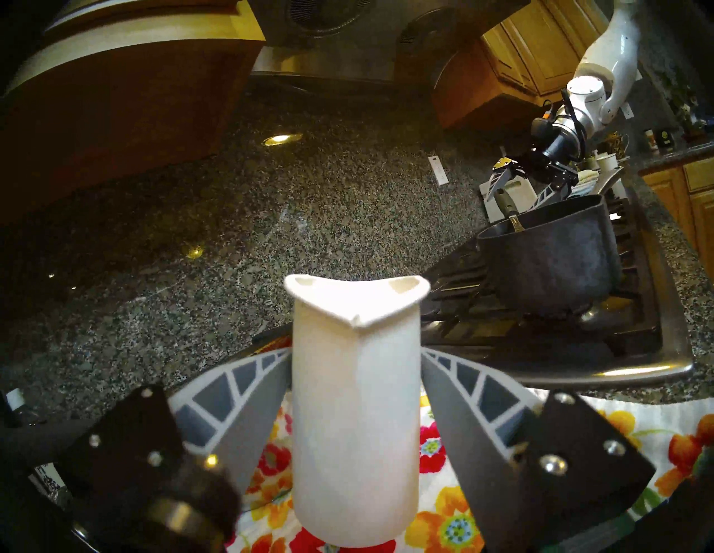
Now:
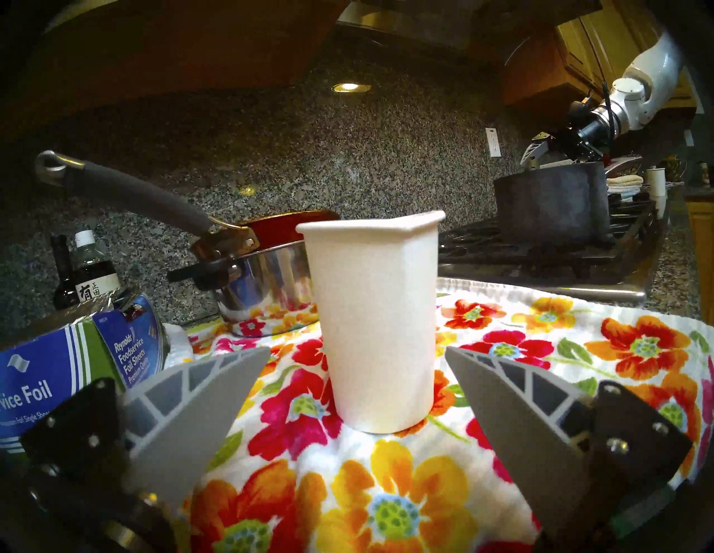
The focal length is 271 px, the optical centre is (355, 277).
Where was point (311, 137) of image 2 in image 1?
[247, 210]
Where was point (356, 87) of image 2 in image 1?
[287, 138]
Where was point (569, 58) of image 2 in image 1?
[499, 67]
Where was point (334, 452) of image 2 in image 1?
out of view
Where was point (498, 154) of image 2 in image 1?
[445, 181]
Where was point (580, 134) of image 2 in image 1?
[546, 153]
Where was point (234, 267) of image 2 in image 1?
hidden
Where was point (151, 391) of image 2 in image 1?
on the gripper
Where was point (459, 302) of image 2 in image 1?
hidden
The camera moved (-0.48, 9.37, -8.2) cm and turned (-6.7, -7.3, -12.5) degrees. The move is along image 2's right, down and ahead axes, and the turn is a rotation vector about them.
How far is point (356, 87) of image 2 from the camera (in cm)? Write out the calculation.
Match in image 1: (287, 138)
Lens distortion: too large to triangulate
Estimated depth ≈ 65.8 cm
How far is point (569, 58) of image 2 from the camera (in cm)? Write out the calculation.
Match in image 1: (499, 67)
Lens distortion: too large to triangulate
Estimated depth ≈ 75.8 cm
